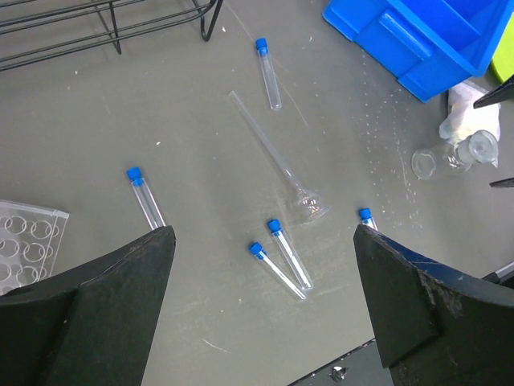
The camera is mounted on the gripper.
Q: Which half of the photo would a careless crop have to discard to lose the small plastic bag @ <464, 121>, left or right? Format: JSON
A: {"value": "right"}
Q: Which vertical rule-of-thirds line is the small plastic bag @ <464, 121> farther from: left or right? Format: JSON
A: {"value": "left"}
